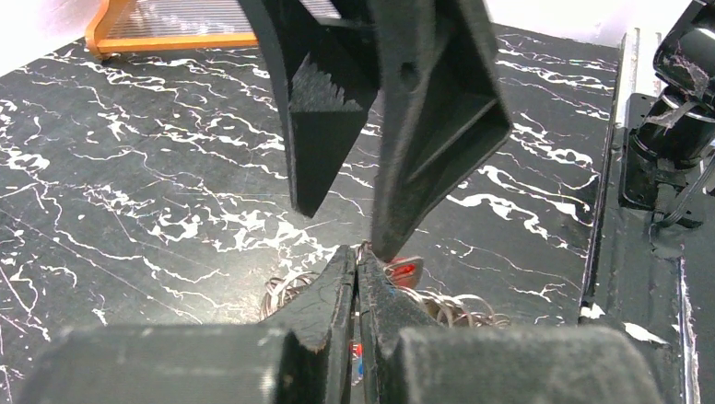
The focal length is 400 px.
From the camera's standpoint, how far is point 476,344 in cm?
3.2

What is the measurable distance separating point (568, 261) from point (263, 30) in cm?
29.5

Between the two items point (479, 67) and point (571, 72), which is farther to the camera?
point (571, 72)

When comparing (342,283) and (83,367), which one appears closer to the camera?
(83,367)

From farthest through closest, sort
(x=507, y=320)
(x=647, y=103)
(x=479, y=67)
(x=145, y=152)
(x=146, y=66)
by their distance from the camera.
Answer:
1. (x=146, y=66)
2. (x=647, y=103)
3. (x=145, y=152)
4. (x=507, y=320)
5. (x=479, y=67)

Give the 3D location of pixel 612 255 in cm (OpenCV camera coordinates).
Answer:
(21.8, 4.6, 33.5)

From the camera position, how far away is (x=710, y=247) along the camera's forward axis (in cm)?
33.7

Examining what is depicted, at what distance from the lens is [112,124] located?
44.3 centimetres

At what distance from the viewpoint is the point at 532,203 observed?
371mm

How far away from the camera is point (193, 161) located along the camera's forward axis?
15.92 inches

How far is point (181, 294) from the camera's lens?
0.305m

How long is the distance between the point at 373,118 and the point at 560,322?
28.5 cm

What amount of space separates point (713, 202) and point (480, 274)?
0.255 meters

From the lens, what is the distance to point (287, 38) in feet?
0.545

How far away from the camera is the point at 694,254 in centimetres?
33.2

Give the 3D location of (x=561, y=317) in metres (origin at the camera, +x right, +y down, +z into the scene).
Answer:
(0.154, 0.087, 0.295)

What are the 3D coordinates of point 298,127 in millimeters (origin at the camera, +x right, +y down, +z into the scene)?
(-27, -34, 183)

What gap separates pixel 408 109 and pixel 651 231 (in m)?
0.337

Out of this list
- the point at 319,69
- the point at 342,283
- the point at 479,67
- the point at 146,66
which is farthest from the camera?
the point at 146,66

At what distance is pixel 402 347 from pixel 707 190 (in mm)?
496

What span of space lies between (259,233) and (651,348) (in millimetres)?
315

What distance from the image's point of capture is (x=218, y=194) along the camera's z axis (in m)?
0.375

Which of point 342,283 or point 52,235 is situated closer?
point 342,283
